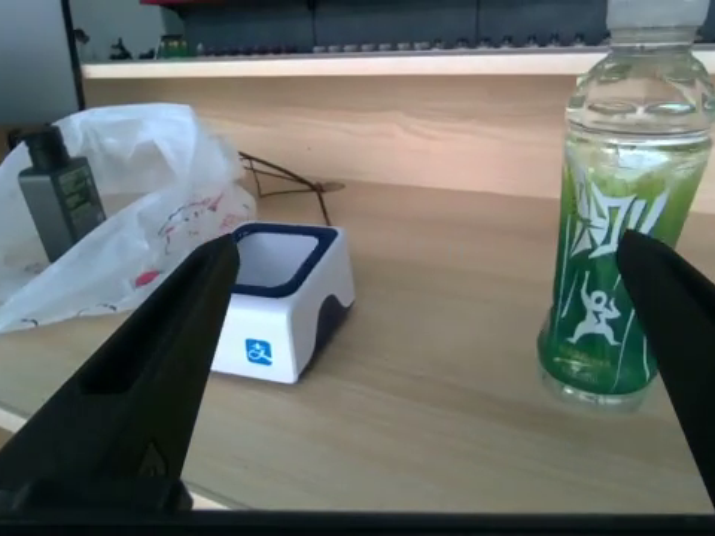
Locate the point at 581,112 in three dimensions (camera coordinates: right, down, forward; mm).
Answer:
(101, -70, 211)

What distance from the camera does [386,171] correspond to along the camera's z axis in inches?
27.43

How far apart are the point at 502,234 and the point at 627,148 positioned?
0.290 metres

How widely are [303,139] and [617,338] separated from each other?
1.960 feet

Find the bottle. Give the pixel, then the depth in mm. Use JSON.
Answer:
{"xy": [592, 279], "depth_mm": 233}

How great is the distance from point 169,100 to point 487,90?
1.793 ft

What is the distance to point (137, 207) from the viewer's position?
0.421 metres

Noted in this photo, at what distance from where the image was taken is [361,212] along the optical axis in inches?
23.16

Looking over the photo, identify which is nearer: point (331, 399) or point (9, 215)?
point (331, 399)

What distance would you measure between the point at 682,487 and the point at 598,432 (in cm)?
4.5

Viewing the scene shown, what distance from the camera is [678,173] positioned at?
198 millimetres

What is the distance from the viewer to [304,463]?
255mm

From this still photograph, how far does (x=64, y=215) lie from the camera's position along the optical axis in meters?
0.505

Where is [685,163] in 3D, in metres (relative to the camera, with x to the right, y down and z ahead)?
(0.139, -0.045, 0.195)

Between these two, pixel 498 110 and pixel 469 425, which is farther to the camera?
pixel 498 110

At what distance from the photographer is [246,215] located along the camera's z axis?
1.791ft

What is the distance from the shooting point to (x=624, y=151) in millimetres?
201
